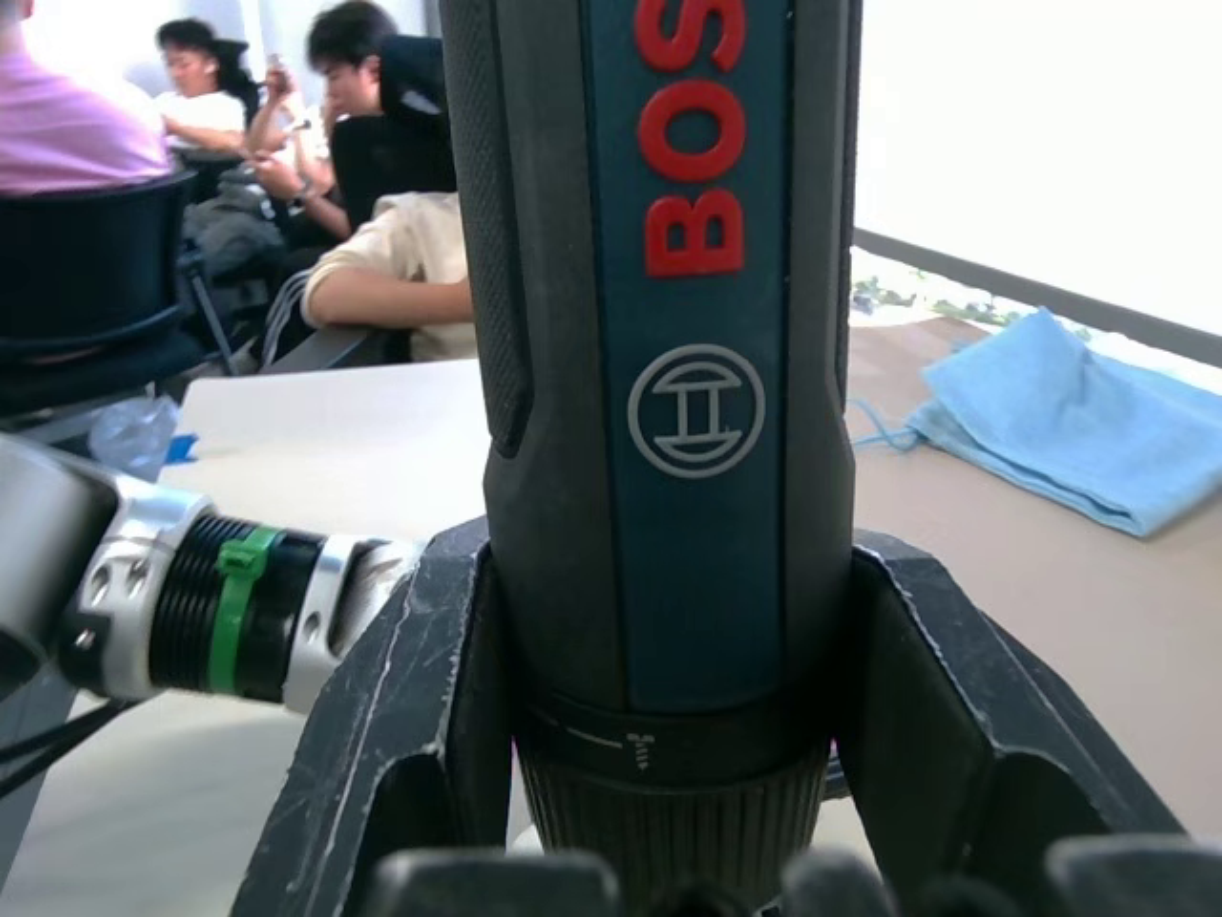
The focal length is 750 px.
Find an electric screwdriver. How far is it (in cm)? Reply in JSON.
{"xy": [655, 148], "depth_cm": 5.7}
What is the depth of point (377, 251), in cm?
106.0
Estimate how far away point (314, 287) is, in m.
1.019
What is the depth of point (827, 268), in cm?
6.2
